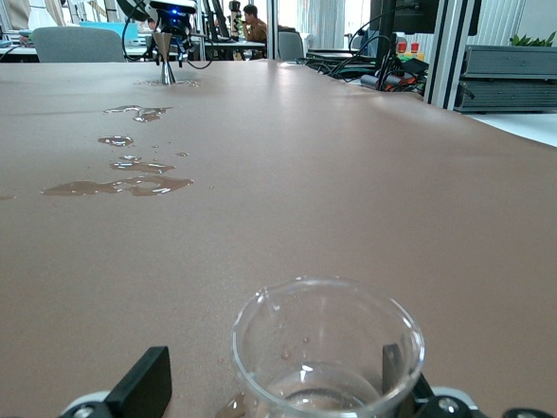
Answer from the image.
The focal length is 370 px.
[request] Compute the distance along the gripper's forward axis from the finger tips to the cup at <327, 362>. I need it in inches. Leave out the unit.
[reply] 0.2
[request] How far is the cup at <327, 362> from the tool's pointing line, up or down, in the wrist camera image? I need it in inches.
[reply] down by 0.4
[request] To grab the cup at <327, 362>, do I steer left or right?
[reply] right
